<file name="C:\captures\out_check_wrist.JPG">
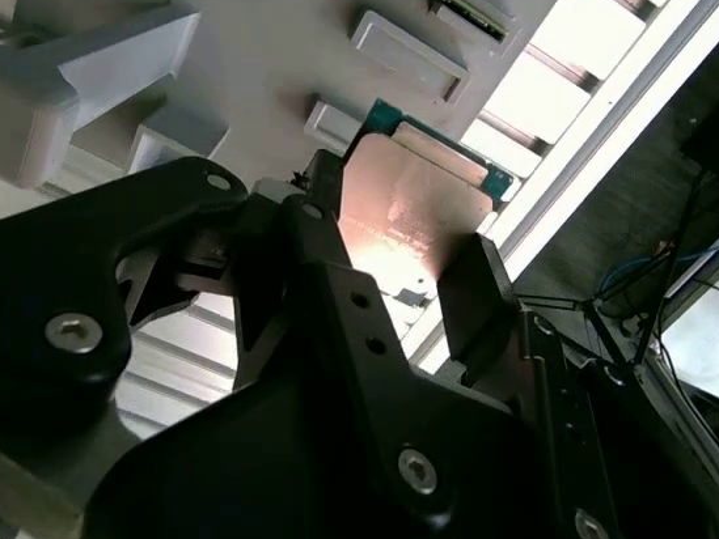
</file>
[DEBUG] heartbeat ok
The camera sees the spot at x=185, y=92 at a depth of 10.2in.
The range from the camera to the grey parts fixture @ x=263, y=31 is 9.6in.
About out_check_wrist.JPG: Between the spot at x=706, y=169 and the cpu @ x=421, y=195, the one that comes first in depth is the cpu @ x=421, y=195.
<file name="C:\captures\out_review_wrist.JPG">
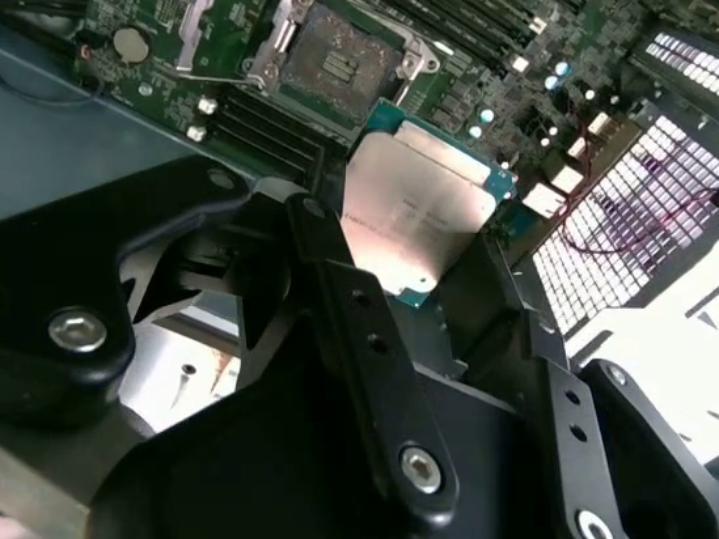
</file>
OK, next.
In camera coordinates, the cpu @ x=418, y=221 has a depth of 5.8in.
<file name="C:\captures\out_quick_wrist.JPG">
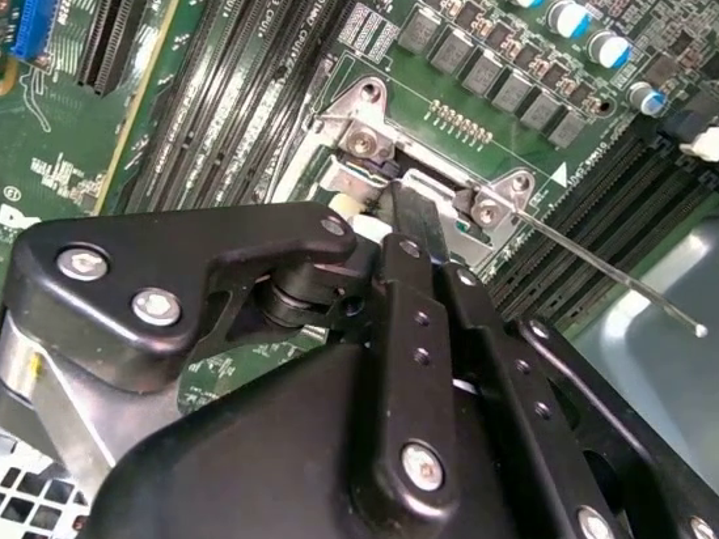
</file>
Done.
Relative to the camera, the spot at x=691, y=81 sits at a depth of 5.7in.
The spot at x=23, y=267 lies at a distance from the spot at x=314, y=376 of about 1.6in.
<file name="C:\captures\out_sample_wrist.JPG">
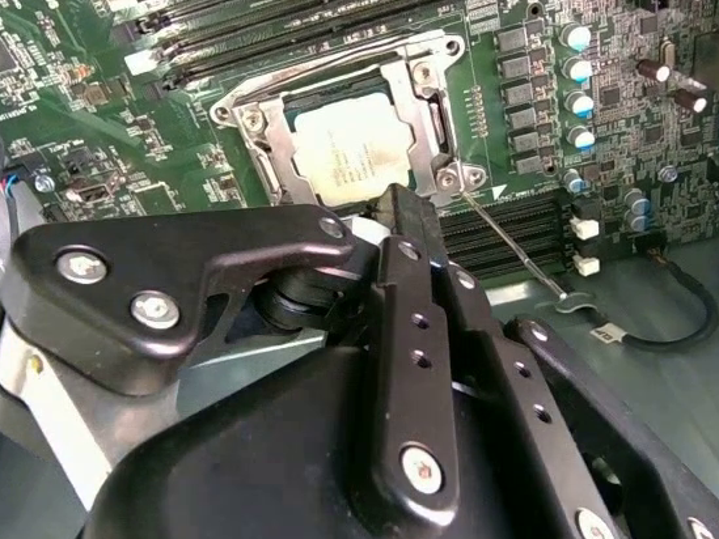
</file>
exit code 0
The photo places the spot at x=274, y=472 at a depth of 2.4in.
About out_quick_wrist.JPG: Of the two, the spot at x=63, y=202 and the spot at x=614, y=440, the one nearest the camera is the spot at x=614, y=440.
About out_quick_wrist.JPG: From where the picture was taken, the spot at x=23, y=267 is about 2.6in away.
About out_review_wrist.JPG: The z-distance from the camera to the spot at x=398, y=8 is 11.3in.
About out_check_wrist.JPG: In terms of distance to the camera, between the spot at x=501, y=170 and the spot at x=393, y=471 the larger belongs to the spot at x=501, y=170.
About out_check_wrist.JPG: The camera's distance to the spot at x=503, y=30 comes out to 8.6in.
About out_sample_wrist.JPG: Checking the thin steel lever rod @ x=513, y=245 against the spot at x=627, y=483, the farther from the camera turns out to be the thin steel lever rod @ x=513, y=245.
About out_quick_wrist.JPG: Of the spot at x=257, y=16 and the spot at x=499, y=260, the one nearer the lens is the spot at x=257, y=16.
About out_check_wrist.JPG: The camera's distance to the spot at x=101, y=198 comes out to 3.4in.
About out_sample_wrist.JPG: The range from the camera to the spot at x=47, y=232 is 2.9in.
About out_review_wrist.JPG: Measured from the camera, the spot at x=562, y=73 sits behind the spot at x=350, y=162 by 6.2in.
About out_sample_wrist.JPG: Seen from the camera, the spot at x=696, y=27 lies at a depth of 7.4in.
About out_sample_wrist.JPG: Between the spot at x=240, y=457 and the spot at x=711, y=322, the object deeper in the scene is the spot at x=711, y=322.
